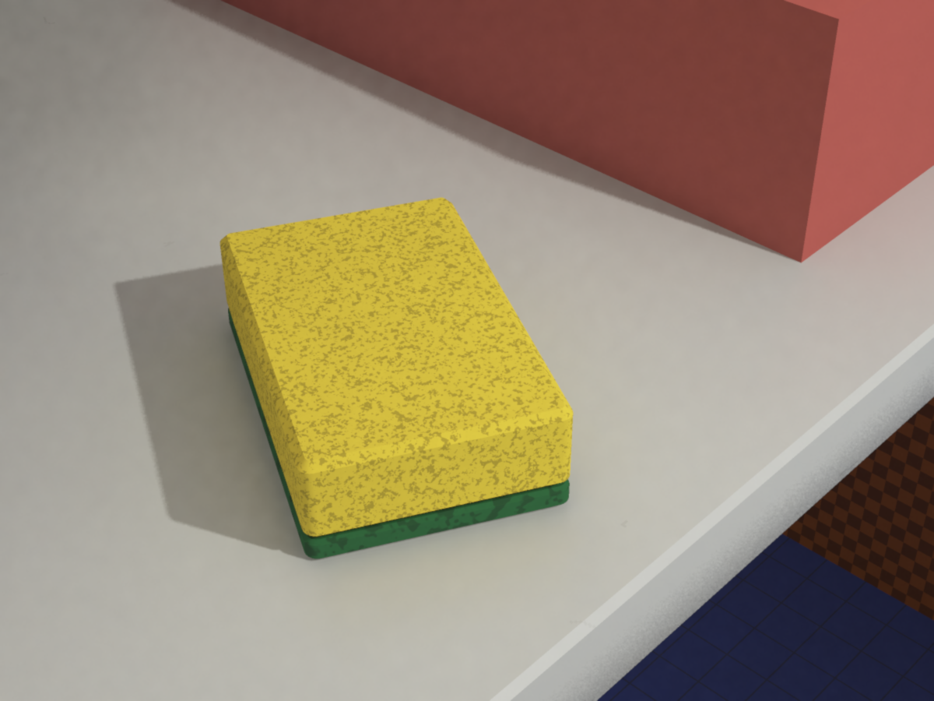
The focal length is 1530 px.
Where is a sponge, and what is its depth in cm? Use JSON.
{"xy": [392, 377], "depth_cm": 35.0}
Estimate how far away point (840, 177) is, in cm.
43.3
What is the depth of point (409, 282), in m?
0.380
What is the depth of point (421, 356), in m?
0.356
